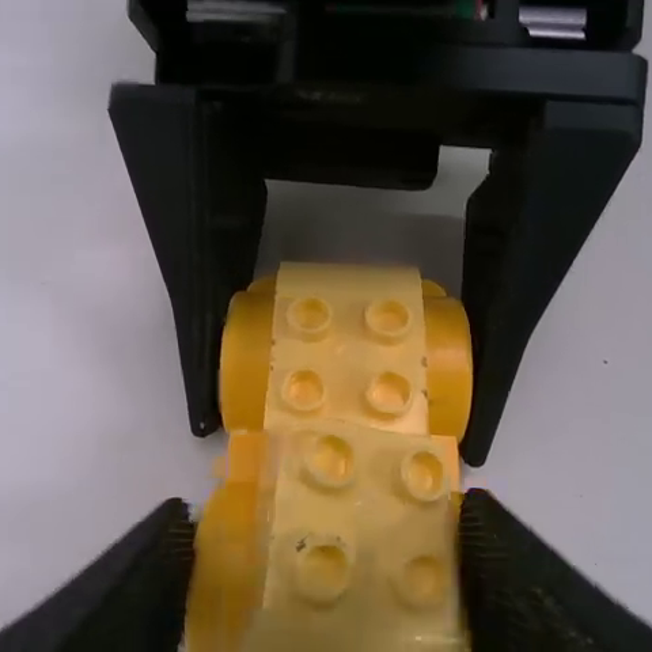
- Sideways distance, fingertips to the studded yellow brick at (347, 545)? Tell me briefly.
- 0.3 centimeters to the right.
